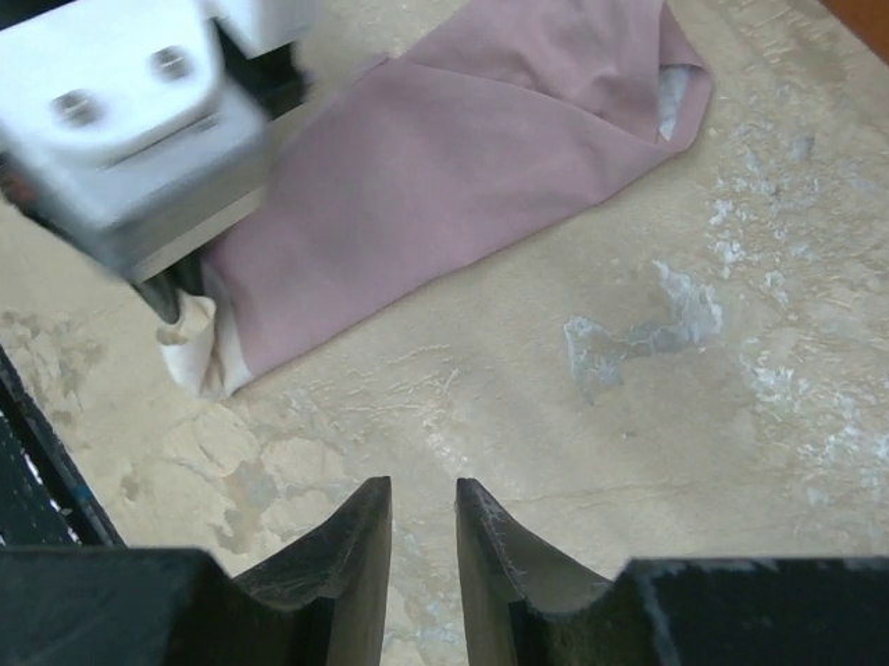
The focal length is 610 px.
Question: Which side would I find the pink cloth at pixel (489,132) on relative to my fingers, left or right?
Answer: right

Question: Ignoring left-right and up-down, how far ahead of the fingers along the gripper's pointing direction is the pink cloth?
Answer: 14.8 cm

